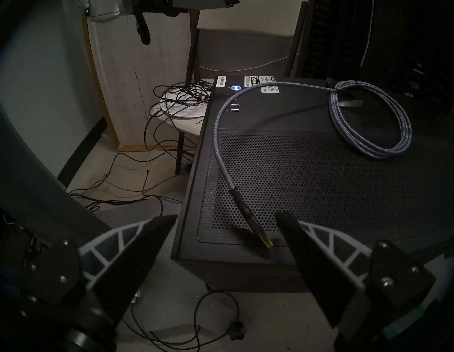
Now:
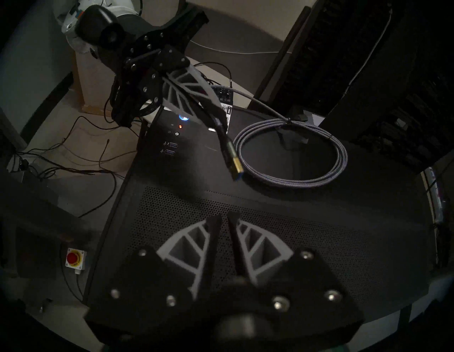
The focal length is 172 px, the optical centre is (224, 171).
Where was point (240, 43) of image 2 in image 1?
[250, 58]
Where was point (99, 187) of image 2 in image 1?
[147, 212]
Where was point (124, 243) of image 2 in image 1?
[215, 182]
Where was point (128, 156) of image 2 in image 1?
[169, 181]
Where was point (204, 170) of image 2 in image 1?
[272, 117]
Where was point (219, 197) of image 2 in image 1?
[297, 134]
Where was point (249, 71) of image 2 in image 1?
hidden
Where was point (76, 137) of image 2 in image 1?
[117, 174]
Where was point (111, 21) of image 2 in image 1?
out of view
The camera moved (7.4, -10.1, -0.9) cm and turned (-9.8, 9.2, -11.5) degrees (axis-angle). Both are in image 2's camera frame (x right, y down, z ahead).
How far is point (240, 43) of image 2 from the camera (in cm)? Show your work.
Match in image 1: (250, 58)
Lens distortion: too large to triangulate
Depth by eye ≈ 91.0 cm
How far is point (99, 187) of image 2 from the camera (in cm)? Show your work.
Match in image 1: (147, 212)
Lens distortion: too large to triangulate
Depth by eye ≈ 75.3 cm
